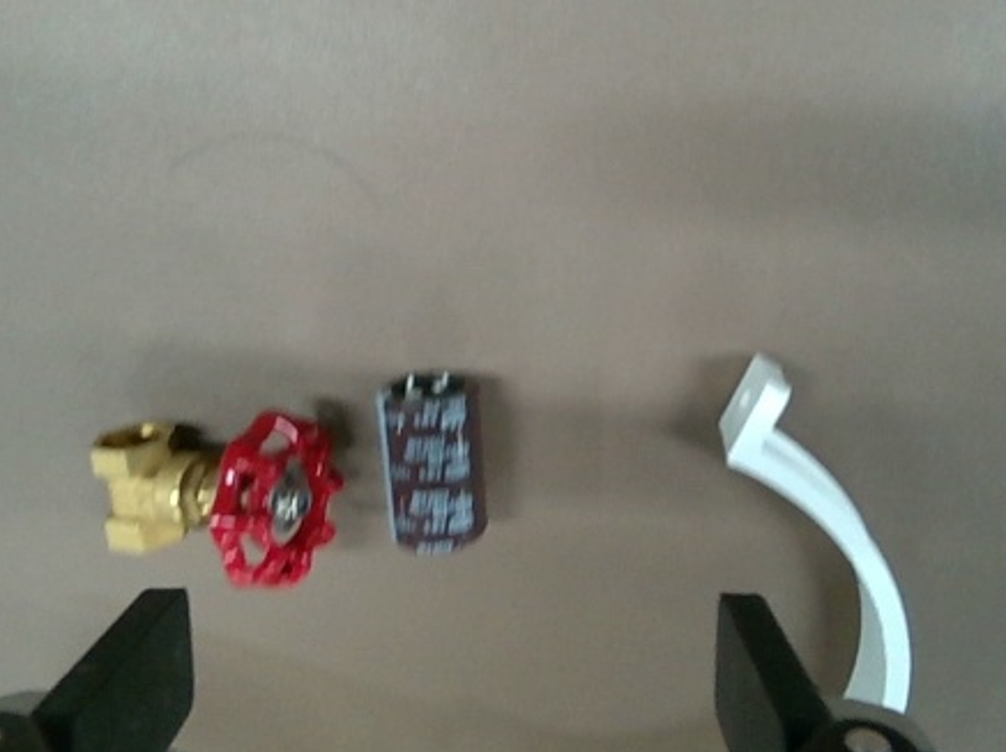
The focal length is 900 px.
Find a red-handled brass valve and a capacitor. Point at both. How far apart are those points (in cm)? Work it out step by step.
Red-handled brass valve: pixel (279, 479), depth: about 24.8 cm
Capacitor: pixel (427, 408), depth: about 24.7 cm
Offset across the image: about 4.6 cm
Depth offset = 24.8 - 24.7 = 0.1 cm
Total distance = sqrt(offset across the image^2 + depth offset^2) = sqrt(4.6^2 + 0.1^2) = 4.6 cm
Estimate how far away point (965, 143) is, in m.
0.243
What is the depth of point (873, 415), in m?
0.263
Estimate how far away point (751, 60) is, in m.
0.243
